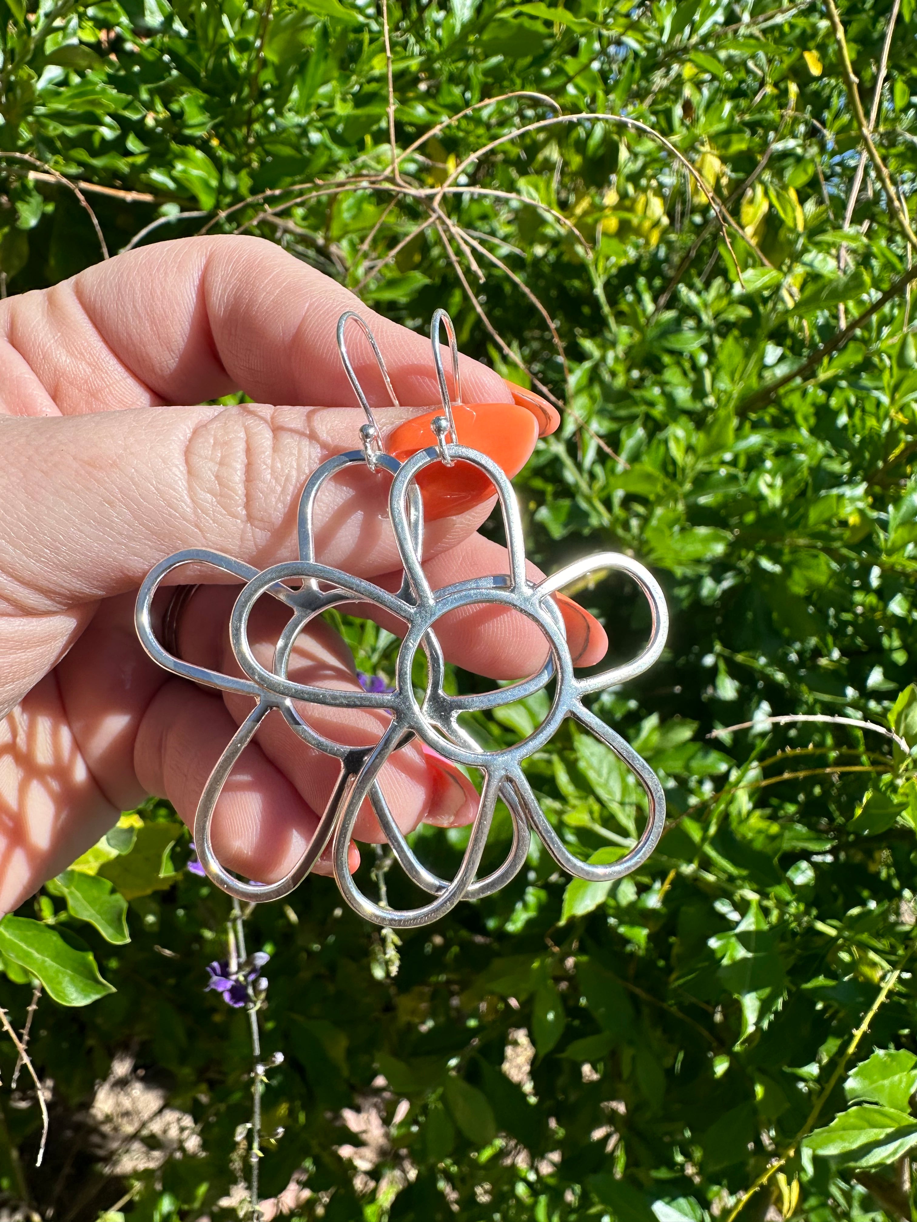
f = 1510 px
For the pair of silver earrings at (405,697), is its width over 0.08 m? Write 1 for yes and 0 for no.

0

